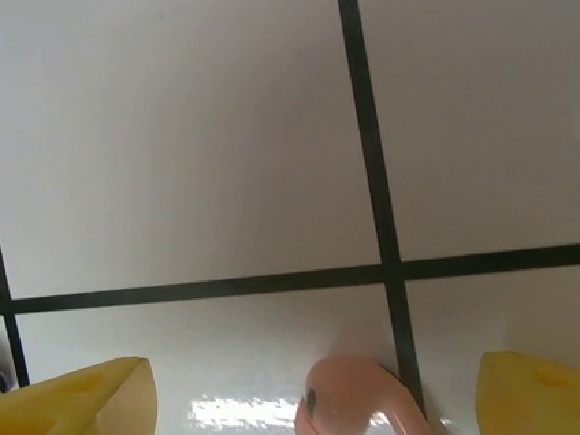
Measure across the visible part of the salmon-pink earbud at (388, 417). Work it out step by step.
Real size ≈ 2.9 cm
Opposite edges: (304, 397), (446, 432)
Size in pixels = √((446 - 304)² + (432 - 397)²) = 146 px
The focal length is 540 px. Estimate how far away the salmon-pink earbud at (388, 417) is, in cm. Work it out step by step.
Distance = focal length · real size / size in pixels = 540 · 2.9 / 146 = 10.7 cm
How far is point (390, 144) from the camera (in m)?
0.10
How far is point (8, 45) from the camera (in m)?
0.13
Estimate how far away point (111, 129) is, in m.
0.12
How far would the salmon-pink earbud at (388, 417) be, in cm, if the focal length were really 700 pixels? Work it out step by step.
Distance = focal length · real size / size in pixels = 700 · 2.9 / 146 = 13.9 cm
